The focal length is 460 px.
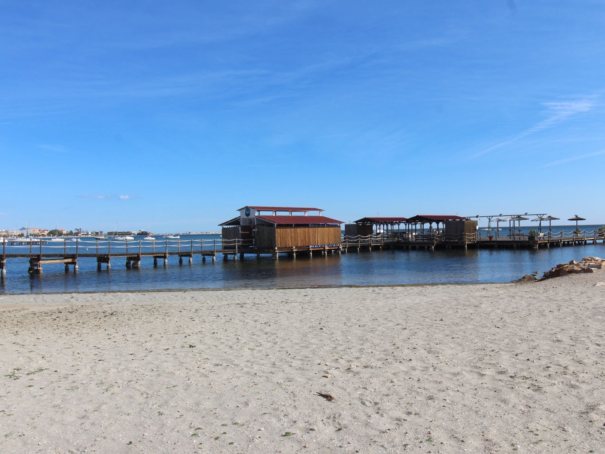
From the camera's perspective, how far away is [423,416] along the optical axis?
4680 millimetres

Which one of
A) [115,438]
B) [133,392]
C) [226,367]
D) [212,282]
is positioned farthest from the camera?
[212,282]

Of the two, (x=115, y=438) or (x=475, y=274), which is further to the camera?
(x=475, y=274)

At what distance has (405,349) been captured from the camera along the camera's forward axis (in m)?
7.29

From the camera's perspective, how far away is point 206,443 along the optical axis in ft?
13.6

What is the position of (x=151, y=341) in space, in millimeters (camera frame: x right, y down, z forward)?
(-2713, 2060, 8272)

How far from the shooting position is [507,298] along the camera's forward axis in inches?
489

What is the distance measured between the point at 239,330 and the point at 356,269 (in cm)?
2119

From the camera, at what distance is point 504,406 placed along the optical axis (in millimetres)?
4914

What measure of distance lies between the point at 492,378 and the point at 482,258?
110 ft

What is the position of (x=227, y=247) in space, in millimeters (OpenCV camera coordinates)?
(-6489, 1771, 39854)

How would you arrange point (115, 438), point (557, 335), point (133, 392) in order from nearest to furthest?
point (115, 438)
point (133, 392)
point (557, 335)

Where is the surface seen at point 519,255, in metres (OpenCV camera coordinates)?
(18.52, 2.41, 40.22)

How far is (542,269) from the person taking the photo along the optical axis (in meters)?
27.8

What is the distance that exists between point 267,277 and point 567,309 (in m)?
17.0

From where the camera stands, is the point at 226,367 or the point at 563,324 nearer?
the point at 226,367

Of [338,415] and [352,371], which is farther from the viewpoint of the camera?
[352,371]

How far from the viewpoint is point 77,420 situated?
4.71 meters

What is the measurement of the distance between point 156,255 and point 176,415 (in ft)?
103

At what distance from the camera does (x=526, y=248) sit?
48.6 meters

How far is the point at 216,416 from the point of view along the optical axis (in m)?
4.77

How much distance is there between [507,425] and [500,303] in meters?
7.71

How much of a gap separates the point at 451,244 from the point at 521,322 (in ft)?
135
